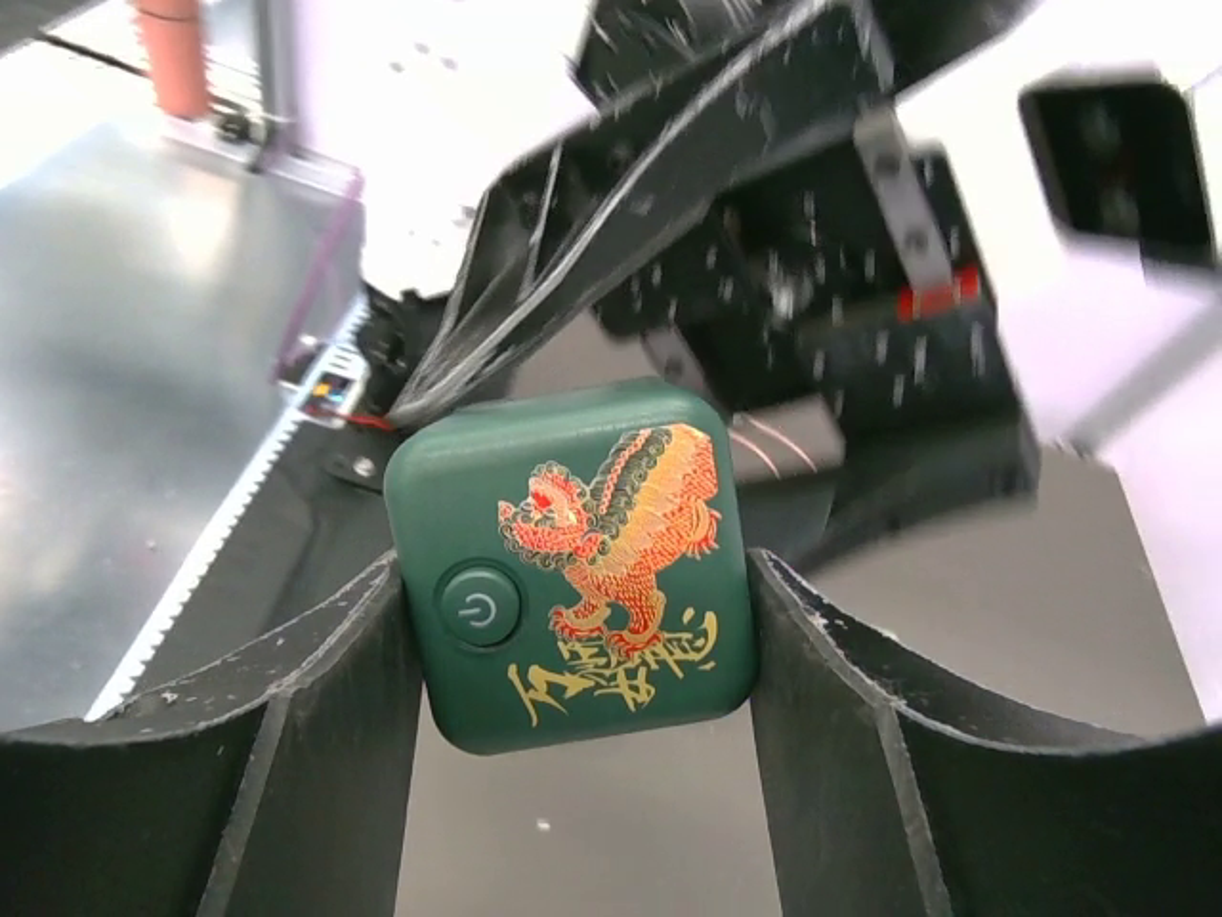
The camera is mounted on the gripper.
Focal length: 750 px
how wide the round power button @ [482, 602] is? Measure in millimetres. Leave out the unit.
13
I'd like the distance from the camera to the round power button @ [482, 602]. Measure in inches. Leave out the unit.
4.6
